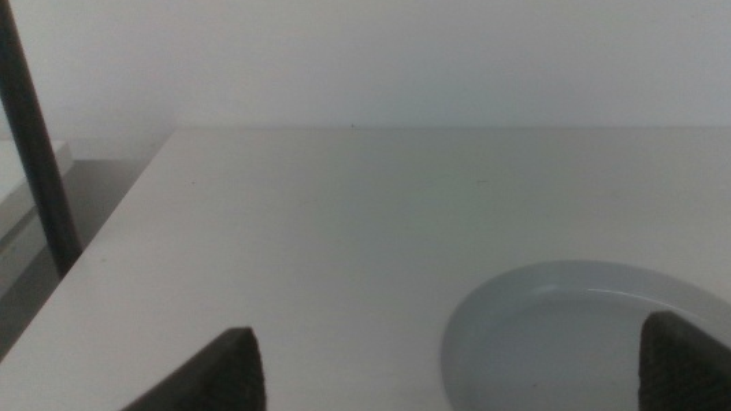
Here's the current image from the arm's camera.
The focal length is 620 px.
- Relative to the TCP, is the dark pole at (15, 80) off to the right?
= No
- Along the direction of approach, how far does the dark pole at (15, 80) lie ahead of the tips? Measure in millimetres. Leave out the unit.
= 264
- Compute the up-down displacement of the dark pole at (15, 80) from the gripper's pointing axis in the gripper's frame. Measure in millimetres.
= up 6
